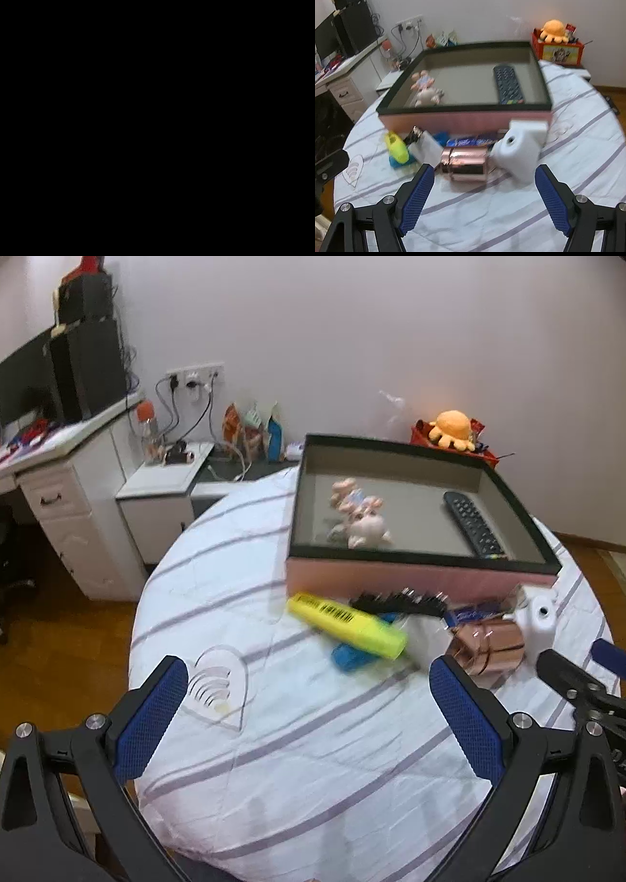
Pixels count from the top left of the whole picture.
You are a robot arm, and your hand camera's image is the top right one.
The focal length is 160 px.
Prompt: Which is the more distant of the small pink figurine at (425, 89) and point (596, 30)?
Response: point (596, 30)

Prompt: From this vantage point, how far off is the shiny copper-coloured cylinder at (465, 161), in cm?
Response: 18.5 centimeters

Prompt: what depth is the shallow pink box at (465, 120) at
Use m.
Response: 0.231 meters

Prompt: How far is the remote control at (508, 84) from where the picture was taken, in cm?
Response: 29.1 centimeters

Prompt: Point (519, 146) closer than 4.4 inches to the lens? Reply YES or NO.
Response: NO

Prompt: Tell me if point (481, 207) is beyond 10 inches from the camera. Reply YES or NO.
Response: NO

